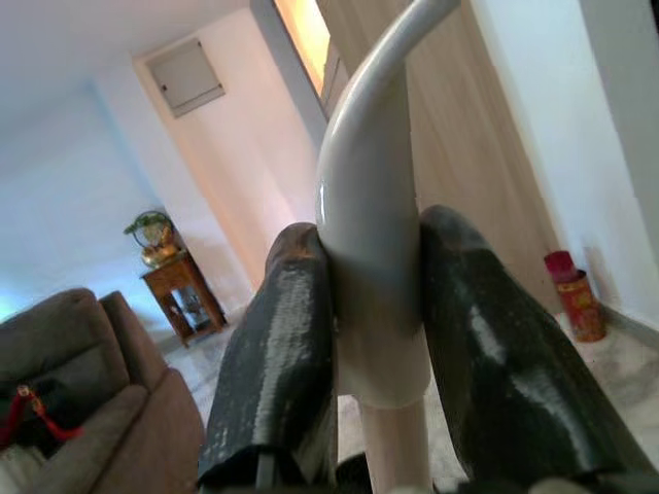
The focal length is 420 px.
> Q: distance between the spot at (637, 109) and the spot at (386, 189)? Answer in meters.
1.16
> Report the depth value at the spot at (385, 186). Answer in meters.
0.08
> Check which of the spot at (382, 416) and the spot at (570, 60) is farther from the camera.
spot at (570, 60)
